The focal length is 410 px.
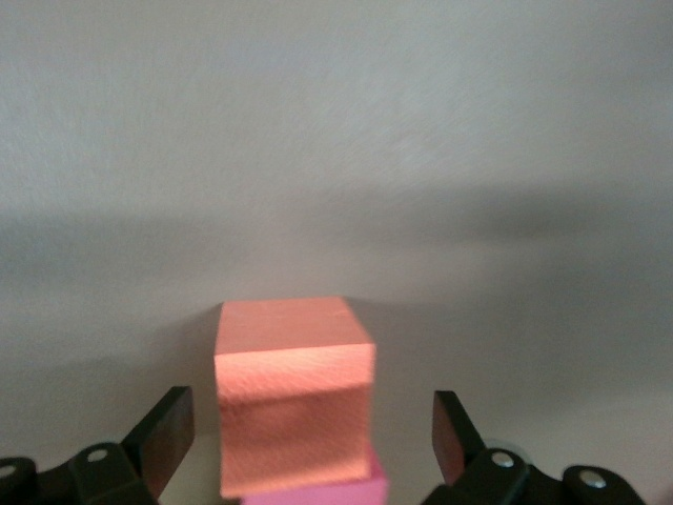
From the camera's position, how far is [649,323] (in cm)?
25.8

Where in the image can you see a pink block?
(321, 492)

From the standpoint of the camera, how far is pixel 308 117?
192mm

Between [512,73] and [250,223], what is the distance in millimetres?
154

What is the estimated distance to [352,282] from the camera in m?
0.21

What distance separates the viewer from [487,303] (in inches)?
9.08

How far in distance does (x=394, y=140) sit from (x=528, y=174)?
7.8 centimetres

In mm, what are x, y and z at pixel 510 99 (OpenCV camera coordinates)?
(89, -82, 210)

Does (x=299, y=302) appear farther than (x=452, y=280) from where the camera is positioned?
No

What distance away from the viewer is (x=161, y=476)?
123 mm

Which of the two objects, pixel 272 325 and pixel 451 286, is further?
pixel 451 286

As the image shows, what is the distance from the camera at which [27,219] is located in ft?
0.58

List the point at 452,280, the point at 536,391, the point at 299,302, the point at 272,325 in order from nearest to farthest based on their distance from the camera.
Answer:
the point at 272,325 < the point at 299,302 < the point at 452,280 < the point at 536,391

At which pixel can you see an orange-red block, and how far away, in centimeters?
[296,404], 14.3 centimeters

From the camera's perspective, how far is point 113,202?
0.598ft

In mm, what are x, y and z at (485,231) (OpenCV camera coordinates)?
(79, -14, 222)

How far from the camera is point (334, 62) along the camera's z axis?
0.19 meters

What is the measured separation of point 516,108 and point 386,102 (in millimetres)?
71

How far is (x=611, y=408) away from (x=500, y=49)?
0.768ft
